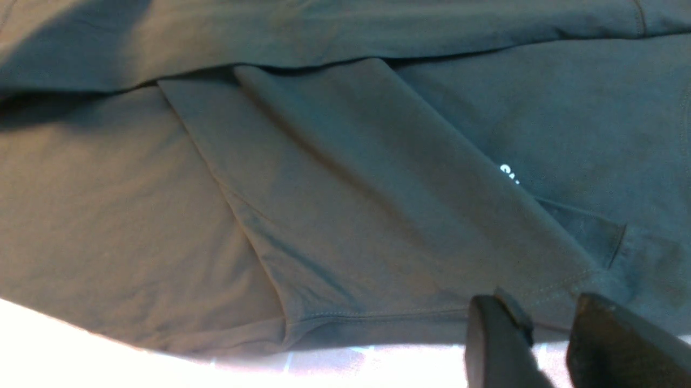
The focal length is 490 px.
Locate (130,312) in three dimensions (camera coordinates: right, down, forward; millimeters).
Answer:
(-154, 76, 337)

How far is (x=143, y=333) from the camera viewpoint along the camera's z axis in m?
0.331

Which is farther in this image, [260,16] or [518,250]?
[260,16]

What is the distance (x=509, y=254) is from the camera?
0.301 m

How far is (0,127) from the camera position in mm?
407

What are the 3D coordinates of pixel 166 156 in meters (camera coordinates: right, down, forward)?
(-0.142, -0.035, 0.371)

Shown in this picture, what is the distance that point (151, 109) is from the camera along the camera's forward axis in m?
0.385

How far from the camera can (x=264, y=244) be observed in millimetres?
333

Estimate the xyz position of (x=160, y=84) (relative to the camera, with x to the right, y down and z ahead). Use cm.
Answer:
(-15.5, -9.4, 39.0)

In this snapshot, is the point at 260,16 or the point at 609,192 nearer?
the point at 609,192

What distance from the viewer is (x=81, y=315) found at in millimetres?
343

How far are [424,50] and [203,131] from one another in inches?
6.88

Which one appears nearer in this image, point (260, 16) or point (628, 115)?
point (628, 115)

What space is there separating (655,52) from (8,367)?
0.492 metres

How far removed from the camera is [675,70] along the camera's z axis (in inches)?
12.51

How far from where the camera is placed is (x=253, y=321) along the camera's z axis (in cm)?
32.0

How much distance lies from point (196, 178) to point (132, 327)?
11.2cm

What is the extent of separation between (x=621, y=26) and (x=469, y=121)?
4.79 inches

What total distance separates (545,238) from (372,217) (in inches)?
4.27

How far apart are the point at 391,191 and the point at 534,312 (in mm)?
115

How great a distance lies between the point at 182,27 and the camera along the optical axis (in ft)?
1.304
